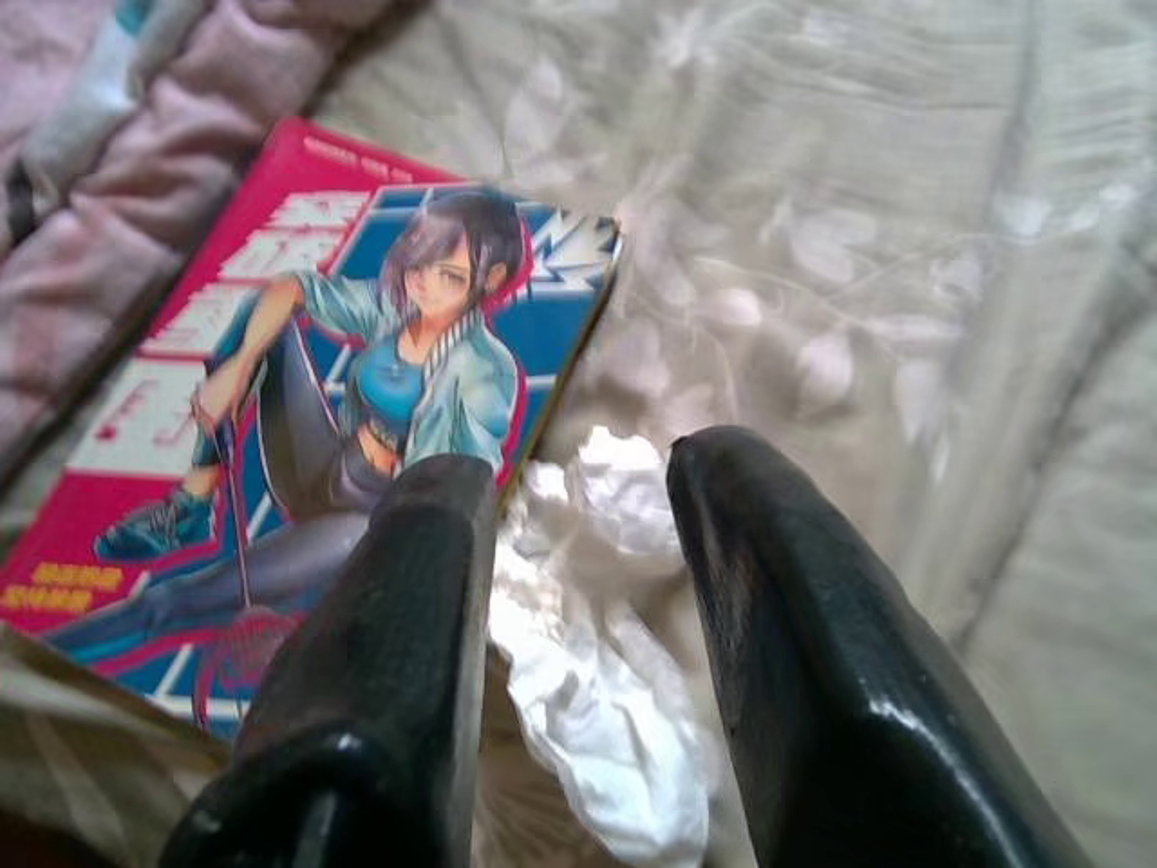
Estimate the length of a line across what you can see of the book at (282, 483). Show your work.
Real size: about 20.9 cm
Edges: (152, 700), (464, 181)
Size in the image = sqrt((464 - 152)^2 + (700 - 181)^2) = 606 px
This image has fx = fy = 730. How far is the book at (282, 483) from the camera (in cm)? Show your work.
Depth = focal length * real size / size in the image = 730 * 20.9 / 606 = 25.2 cm
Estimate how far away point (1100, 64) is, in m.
0.290
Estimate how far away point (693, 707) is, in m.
0.214
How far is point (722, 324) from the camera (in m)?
0.263
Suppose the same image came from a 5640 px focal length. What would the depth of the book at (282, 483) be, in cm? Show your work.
Depth = focal length * real size / size in the image = 5640 * 20.9 / 606 = 194.5 cm
